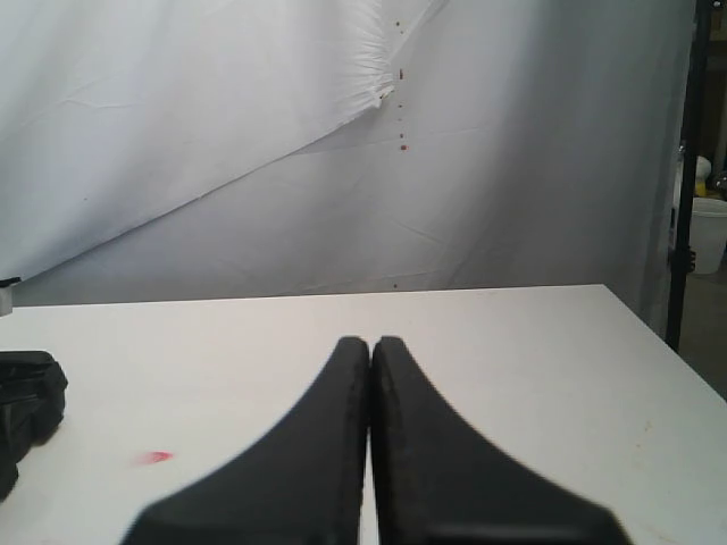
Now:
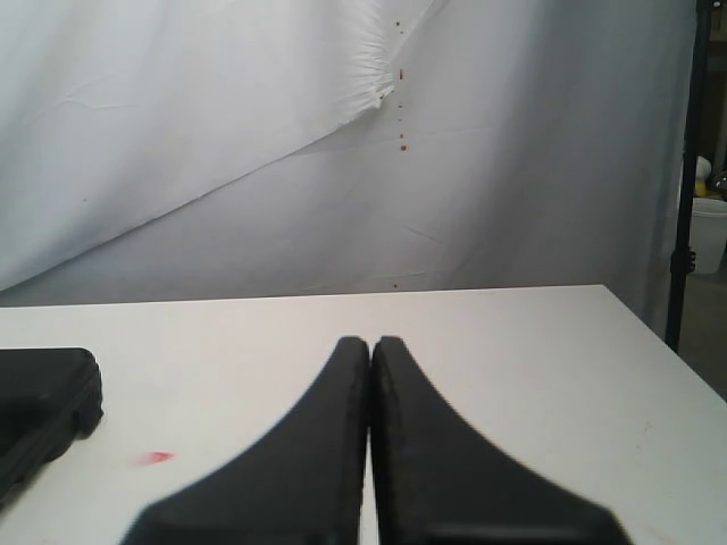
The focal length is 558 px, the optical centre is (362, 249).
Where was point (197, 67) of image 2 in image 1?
[197, 67]
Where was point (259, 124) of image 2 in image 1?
[259, 124]
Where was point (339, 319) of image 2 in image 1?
[337, 319]
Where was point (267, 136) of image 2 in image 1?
[267, 136]
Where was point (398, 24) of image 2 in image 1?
[398, 24]
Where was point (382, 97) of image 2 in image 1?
[382, 96]
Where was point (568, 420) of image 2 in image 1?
[567, 420]
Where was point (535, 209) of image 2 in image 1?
[535, 209]
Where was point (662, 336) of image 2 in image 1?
[663, 336]
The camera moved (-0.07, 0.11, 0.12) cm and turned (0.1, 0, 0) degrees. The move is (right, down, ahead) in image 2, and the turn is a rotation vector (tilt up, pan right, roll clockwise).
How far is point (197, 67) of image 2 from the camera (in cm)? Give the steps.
In image 1: (197, 67)
Lens distortion: small
Without the rotation = (197, 67) rotated by (-0.1, 0, 0) degrees = (197, 68)
Parallax in y = 68 − 67 = 1 px, too small to triangulate
Depth ≈ 85.7 cm
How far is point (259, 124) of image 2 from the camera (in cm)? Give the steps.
In image 1: (259, 124)
Lens distortion: small
Without the rotation = (259, 124) rotated by (-0.1, 0, 0) degrees = (259, 125)
Parallax in y = 125 − 124 = 1 px, too small to triangulate
Depth ≈ 89.4 cm
